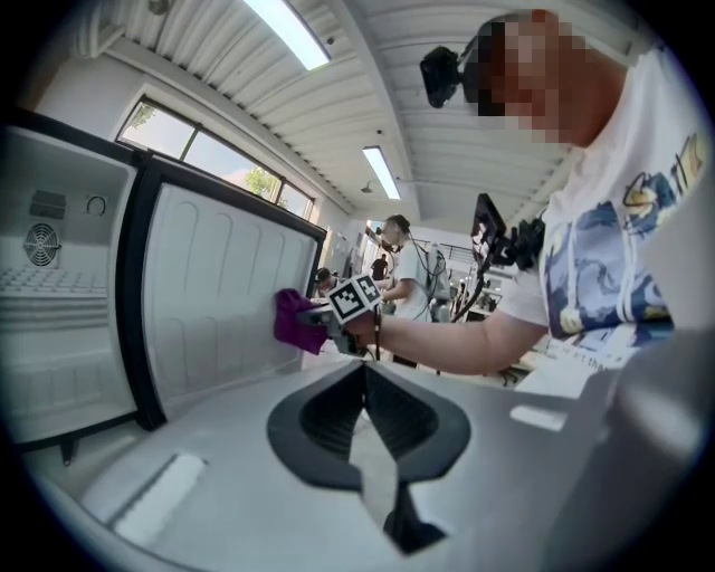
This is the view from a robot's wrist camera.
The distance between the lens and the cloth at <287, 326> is 36 cm.
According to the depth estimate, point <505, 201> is 202 cm from the camera.
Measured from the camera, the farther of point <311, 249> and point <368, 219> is point <368, 219>.
